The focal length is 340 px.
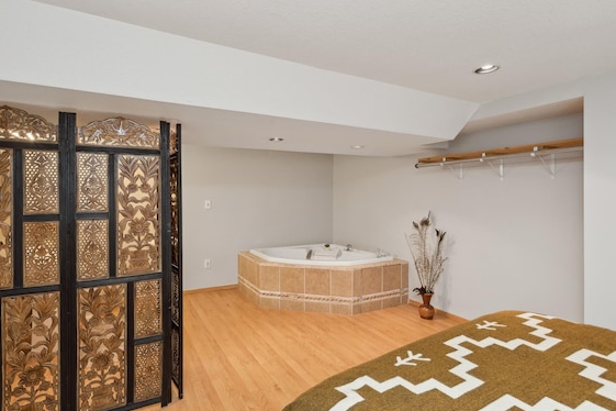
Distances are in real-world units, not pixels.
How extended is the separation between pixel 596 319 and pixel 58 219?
3.37 m

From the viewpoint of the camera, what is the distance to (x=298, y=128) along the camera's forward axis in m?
2.49

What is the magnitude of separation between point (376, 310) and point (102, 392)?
286 cm

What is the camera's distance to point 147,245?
219 centimetres

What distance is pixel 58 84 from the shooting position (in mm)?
1518

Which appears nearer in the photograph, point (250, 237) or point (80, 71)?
point (80, 71)

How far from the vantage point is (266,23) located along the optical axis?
160cm

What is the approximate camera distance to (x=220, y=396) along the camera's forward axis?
2387mm

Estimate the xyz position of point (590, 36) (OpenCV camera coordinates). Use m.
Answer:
(1.40, -0.84, 1.72)

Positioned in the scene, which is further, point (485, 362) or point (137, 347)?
point (137, 347)

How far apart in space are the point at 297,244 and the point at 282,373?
9.67 ft

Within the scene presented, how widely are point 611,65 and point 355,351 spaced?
274cm

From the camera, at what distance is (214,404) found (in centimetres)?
229

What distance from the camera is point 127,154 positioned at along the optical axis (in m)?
2.10

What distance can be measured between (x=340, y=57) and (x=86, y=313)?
213 cm

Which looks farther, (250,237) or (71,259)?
(250,237)

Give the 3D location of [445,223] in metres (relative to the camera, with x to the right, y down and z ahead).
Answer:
(1.54, 0.20, 3.87)

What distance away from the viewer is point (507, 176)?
10.7 feet

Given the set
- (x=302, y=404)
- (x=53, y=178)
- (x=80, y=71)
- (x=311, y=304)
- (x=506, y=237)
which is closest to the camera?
(x=302, y=404)

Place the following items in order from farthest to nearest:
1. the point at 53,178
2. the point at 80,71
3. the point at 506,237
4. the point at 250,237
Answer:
the point at 250,237, the point at 506,237, the point at 53,178, the point at 80,71

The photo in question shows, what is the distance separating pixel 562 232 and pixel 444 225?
3.79 ft

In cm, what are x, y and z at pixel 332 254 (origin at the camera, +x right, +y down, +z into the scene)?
(35, 71, 498)

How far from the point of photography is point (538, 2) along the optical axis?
55.8 inches
